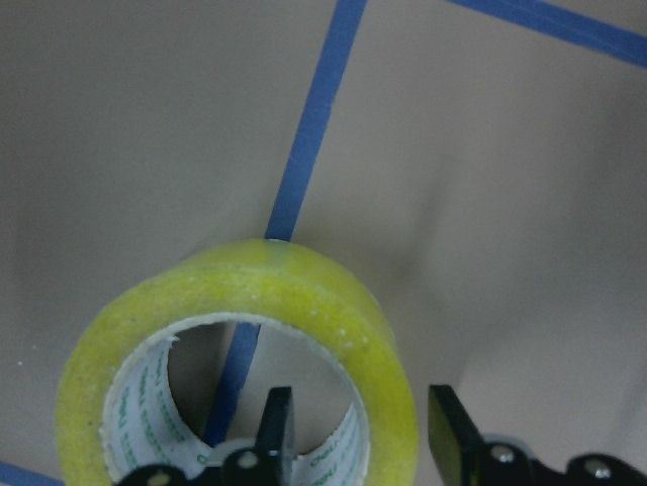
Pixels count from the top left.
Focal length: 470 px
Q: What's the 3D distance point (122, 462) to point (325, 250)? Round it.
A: 4in
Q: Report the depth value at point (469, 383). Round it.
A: 7in
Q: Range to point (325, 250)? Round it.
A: 7in
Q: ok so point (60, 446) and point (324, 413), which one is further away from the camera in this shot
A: point (324, 413)
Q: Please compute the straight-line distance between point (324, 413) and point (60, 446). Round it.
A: 4in
